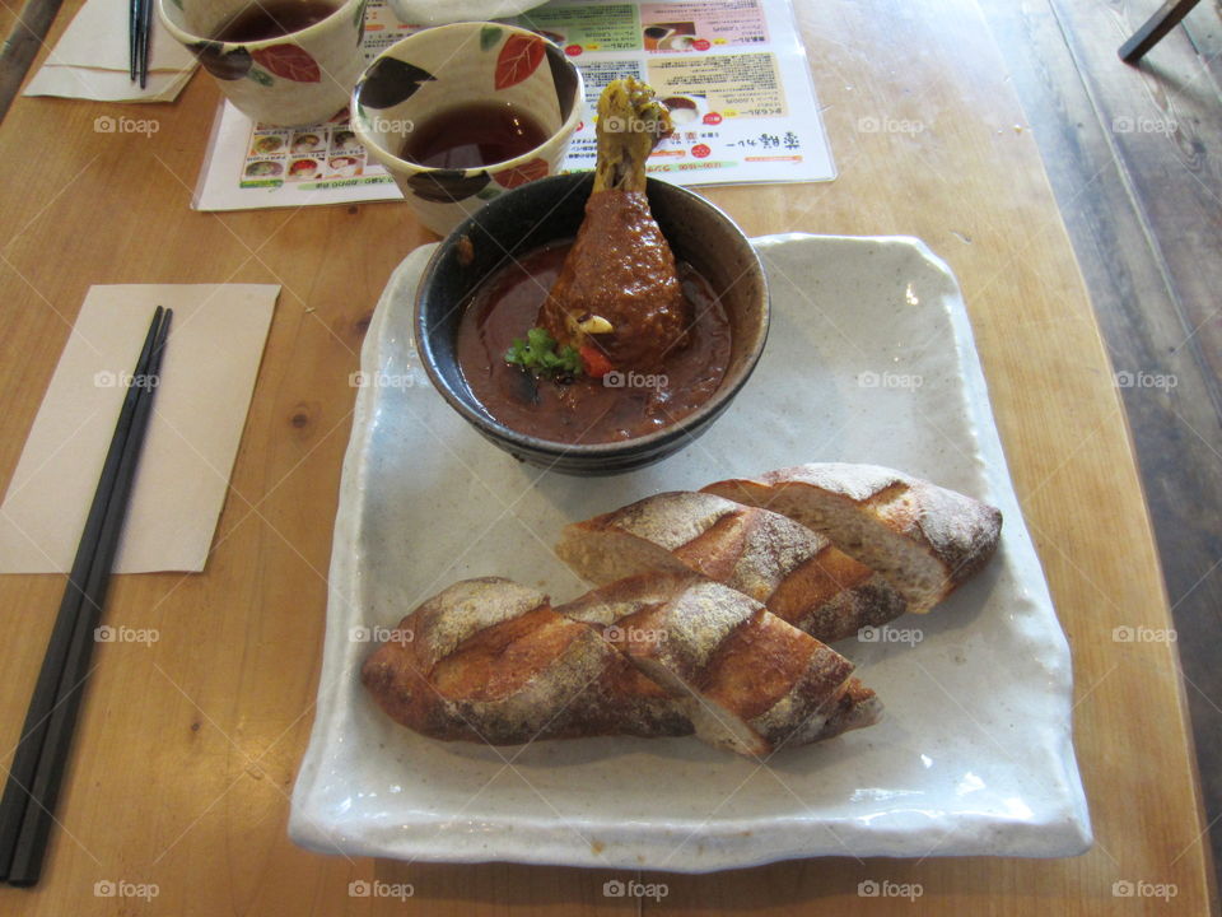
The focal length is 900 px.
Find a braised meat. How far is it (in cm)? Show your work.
Pixel: (620, 248)
Edges: (615, 368), (628, 78)
Size in pixels = √((628 − 615)² + (368 − 78)²) = 290 px
Real size ≈ 10.0 cm
Distance = focal length × real size / size in pixels = 900 × 10.0 / 290 = 31.0 cm
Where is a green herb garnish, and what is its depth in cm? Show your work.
Pixel: (544, 354)
Edges: (509, 345), (581, 364)
Size in pixels = √((581 − 509)² + (364 − 345)²) = 74 px
Real size ≈ 2.6 cm
Distance = focal length × real size / size in pixels = 900 × 2.6 / 74 = 31.6 cm
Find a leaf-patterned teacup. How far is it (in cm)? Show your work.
Pixel: (463, 84)
Edges: (362, 140), (581, 77)
Size in pixels = √((581 − 362)² + (140 − 77)²) = 228 px
Real size ≈ 9.6 cm
Distance = focal length × real size / size in pixels = 900 × 9.6 / 228 = 37.9 cm
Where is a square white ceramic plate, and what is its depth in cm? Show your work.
Pixel: (696, 796)
Edges: (327, 656), (1040, 573)
Size in pixels = √((1040 − 327)² + (656 − 573)²) = 718 px
Real size ≈ 23.6 cm
Distance = focal length × real size / size in pixels = 900 × 23.6 / 718 = 29.6 cm
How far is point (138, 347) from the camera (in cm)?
38.8
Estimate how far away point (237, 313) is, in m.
0.395
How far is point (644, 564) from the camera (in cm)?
30.3
